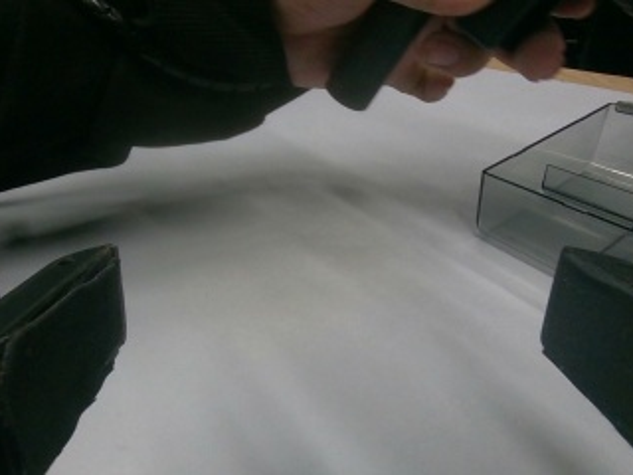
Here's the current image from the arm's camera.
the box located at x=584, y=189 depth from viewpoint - 0.275 m.
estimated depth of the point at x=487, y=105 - 0.406 m.
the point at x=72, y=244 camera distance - 0.285 m.
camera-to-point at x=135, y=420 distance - 0.177 m.
